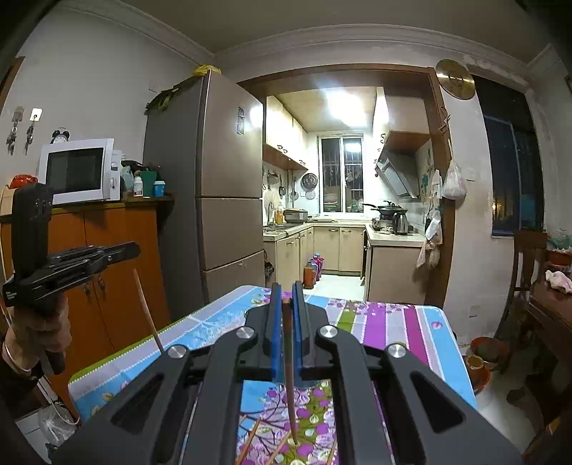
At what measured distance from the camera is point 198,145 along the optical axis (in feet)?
3.043

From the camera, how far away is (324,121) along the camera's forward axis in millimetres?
2972

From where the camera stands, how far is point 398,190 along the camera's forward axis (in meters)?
2.415

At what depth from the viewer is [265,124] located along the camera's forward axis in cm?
197.5

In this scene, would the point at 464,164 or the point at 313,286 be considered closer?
the point at 464,164

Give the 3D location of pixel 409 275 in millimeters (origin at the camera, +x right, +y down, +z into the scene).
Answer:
(988, 312, 1561)

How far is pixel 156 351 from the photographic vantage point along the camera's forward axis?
419 millimetres

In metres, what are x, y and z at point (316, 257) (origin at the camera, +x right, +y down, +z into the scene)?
(0.411, 0.300, 3.105)

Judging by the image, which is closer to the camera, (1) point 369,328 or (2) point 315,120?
(1) point 369,328

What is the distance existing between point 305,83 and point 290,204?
233.4 centimetres

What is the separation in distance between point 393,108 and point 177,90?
1.601 meters

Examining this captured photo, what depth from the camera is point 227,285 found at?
44.96 inches

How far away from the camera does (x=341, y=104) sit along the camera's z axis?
2341mm

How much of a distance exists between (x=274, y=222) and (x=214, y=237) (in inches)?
82.76

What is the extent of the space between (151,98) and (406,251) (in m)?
2.244

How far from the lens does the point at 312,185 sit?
360.8cm

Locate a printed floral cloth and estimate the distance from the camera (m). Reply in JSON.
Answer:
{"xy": [393, 322], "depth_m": 0.560}

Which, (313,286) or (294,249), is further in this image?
(313,286)
